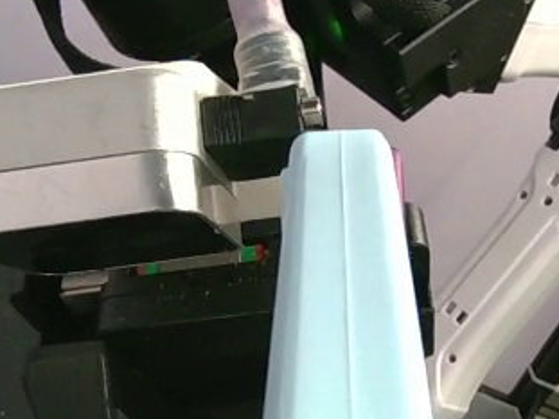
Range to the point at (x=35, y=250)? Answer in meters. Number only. 0.119
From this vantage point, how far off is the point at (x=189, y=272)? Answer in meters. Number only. 0.167
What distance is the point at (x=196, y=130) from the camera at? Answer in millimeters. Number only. 112
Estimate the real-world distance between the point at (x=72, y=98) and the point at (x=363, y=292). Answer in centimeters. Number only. 5.8
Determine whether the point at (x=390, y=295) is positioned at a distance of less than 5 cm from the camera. No
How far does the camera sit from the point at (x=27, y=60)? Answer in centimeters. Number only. 73.2
